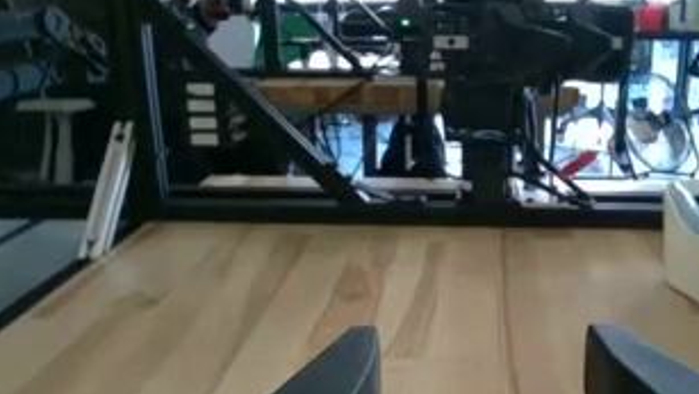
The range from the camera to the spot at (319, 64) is two hundred five centimetres.
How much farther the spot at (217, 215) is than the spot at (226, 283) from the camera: seventeen centimetres.
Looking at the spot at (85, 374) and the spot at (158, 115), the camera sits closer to the spot at (85, 374).
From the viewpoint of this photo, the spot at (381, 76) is one hundred eighty-one centimetres away.
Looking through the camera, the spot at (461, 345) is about fifty-one centimetres away.
